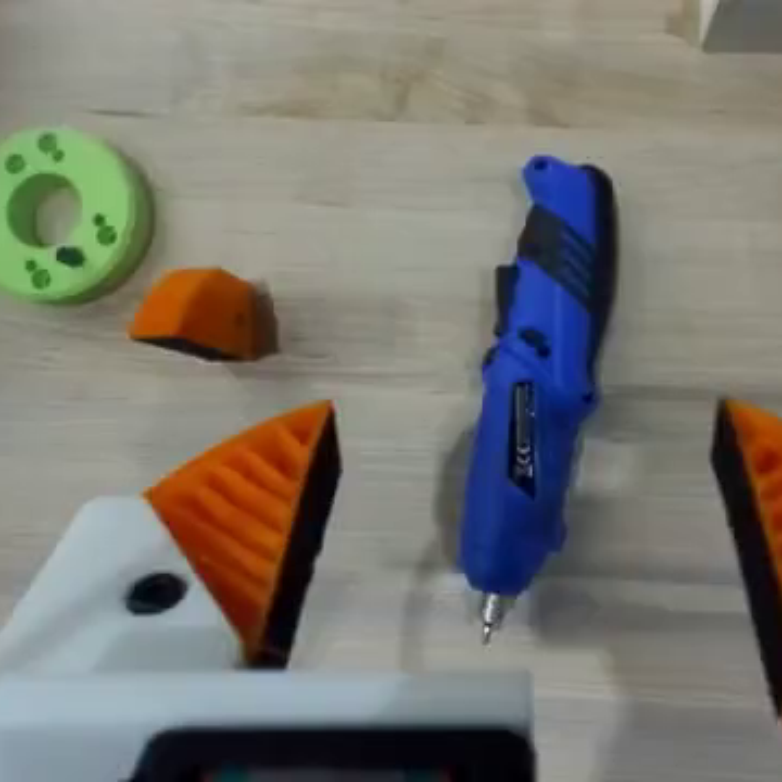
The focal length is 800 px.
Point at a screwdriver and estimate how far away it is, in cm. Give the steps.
Pixel: (541, 370)
Opposite edges: (496, 628), (575, 163)
Size in the image = √((575 - 496)² + (628 - 163)²) = 472 px
Actual size ≈ 22.3 cm
Distance from the camera = focal length · actual size / size in the image = 800 · 22.3 / 472 = 37.8 cm
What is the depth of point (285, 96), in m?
0.412
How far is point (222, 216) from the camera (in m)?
0.408
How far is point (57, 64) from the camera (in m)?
0.418
